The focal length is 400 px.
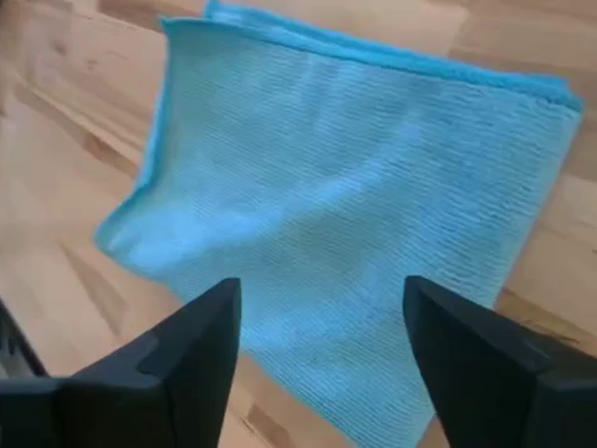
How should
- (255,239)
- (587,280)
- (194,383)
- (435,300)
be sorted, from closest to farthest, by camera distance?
1. (194,383)
2. (435,300)
3. (587,280)
4. (255,239)

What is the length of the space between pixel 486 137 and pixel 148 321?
233 millimetres

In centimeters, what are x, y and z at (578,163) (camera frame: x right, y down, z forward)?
(9.2, -2.0, 13.5)

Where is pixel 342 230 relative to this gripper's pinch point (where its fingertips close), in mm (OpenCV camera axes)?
(12, -16, 67)

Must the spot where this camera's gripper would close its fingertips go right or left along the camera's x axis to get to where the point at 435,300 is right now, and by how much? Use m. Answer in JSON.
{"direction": "right", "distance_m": 0.023}

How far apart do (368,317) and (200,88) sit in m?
0.148

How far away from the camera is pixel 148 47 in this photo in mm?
273

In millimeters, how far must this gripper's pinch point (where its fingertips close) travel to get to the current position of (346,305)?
72

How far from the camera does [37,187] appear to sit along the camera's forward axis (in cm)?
37.5

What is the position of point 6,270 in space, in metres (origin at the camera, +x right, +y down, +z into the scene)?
(-0.317, 0.051, 0.422)

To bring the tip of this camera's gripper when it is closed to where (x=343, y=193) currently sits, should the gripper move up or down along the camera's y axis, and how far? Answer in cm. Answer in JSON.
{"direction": "up", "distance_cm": 3.2}

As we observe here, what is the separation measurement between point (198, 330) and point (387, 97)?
128mm

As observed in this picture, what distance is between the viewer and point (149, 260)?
237mm

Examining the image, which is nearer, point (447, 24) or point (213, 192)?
point (447, 24)

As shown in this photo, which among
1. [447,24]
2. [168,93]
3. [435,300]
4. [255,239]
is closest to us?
[435,300]

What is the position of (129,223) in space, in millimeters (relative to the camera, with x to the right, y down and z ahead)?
(-107, 0, 251)

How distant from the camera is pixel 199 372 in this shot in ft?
0.230

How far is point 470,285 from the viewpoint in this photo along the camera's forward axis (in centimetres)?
15.3

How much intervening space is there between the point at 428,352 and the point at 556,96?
0.331 feet

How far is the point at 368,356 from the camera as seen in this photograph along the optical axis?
172 mm

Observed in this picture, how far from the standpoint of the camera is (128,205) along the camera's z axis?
25.2cm

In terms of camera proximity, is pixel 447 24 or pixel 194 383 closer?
pixel 194 383

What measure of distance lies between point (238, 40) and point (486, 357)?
186mm

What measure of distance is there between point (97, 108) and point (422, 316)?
1.014 ft

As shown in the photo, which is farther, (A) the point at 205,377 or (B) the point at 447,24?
(B) the point at 447,24

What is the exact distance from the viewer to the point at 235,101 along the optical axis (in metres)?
0.206

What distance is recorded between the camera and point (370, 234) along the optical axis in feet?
0.560
